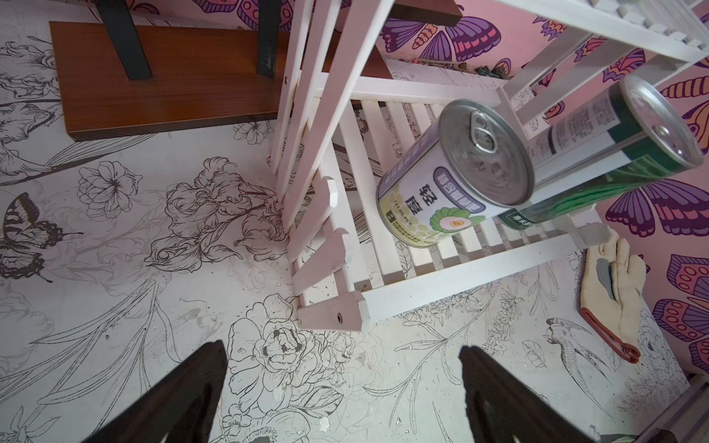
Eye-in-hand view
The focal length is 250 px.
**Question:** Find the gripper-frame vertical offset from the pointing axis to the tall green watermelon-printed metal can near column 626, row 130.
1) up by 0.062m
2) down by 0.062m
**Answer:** 1

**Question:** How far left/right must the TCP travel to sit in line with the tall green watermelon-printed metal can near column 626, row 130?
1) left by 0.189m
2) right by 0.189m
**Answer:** 2

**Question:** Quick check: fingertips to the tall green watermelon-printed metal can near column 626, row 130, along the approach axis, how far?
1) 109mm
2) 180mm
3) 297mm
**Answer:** 1

